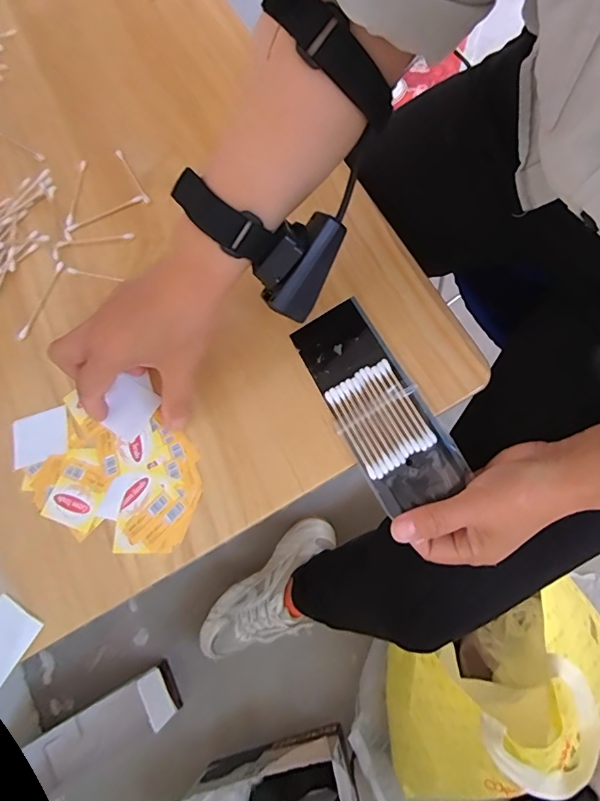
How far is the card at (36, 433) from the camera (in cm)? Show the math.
Edges: (64, 406), (15, 469)
Actual span: about 6.2 cm
Apparent span = sqrt((64 - 15)^2 + (469 - 406)^2) = 80 px
Focal length: about 460 px
Depth = focal length * actual span / apparent span = 460 * 6.2 / 80 = 35.6 cm
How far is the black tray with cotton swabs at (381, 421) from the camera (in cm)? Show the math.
Edges: (323, 313), (435, 501)
Actual span: about 16.0 cm
Apparent span = sqrt((435 - 323)^2 + (501 - 313)^2) = 219 px
Depth = focal length * actual span / apparent span = 460 * 16.0 / 219 = 33.6 cm
